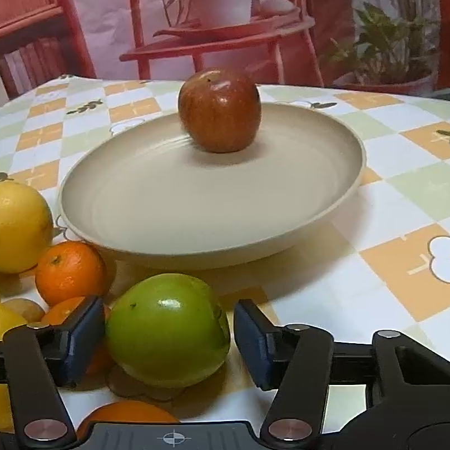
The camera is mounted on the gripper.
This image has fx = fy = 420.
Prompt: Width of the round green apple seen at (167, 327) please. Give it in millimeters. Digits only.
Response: 40

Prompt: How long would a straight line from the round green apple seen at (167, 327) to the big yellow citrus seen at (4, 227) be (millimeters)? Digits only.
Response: 136

